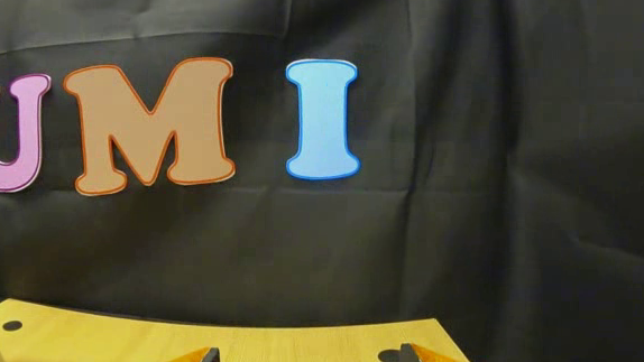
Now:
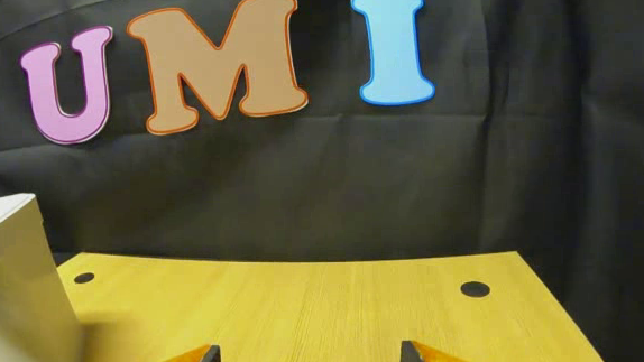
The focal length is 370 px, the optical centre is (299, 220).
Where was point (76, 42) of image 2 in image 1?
[15, 87]
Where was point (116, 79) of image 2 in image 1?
[49, 132]
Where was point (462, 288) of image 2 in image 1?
[380, 356]
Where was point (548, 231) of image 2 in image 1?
[467, 302]
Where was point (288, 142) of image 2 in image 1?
[213, 212]
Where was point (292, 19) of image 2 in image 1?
[226, 87]
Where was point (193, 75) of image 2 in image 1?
[124, 138]
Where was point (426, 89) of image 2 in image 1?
[351, 164]
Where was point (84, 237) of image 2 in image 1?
[11, 285]
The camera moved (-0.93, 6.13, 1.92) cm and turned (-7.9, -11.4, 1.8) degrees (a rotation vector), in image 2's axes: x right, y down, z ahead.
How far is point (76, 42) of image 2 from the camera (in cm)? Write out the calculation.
Match in image 1: (15, 87)
Lens distortion: too large to triangulate
Depth by eye ≈ 69.0 cm
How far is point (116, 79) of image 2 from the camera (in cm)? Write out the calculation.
Match in image 1: (49, 132)
Lens distortion: too large to triangulate
Depth by eye ≈ 73.1 cm
